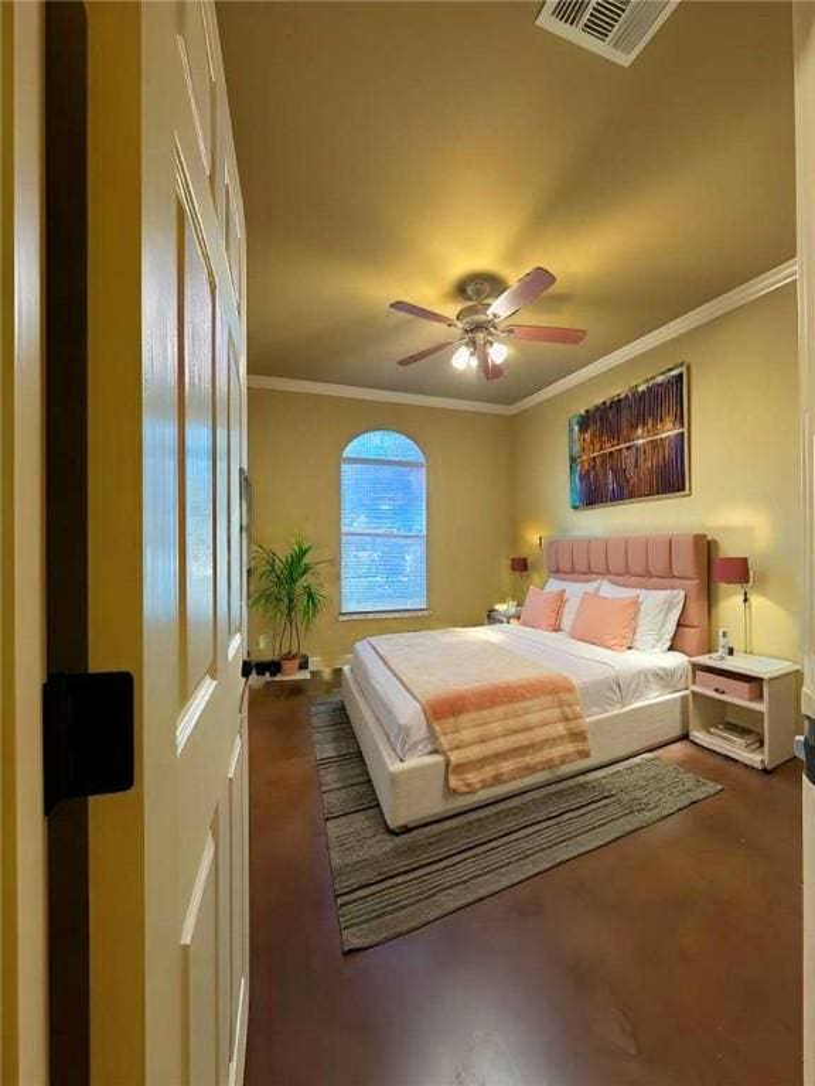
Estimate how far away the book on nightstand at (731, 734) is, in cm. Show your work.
Edges: (710, 726), (760, 746)
True span ≈ 33.4 cm
Span in pixels = √((760 − 710)² + (746 − 726)²) = 54 px
Focal length ≈ 440 px
Distance from the camera = focal length × true span ÷ span in pixels = 440 × 33.4 ÷ 54 = 272.1 cm
